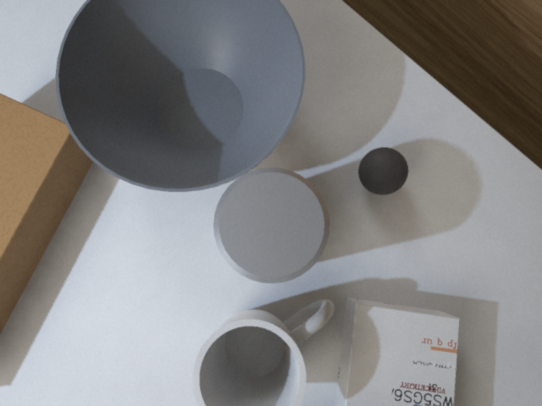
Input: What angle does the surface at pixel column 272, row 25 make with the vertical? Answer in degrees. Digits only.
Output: 25
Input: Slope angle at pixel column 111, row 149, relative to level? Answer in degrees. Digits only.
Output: 61
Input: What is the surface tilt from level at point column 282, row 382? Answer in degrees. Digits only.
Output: 84
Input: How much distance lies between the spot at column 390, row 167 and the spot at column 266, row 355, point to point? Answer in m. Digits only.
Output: 0.196
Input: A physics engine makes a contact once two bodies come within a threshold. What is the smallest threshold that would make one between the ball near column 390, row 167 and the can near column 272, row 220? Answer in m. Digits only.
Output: 0.055
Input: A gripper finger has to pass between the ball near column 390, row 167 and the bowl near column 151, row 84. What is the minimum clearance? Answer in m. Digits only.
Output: 0.077
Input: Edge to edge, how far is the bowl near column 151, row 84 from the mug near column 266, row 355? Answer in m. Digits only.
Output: 0.095
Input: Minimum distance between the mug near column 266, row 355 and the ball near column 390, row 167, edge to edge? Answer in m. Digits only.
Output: 0.102
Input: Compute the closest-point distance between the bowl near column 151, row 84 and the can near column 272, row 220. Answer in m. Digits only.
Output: 0.007
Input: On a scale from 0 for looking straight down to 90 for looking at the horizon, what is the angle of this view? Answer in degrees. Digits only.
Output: 8
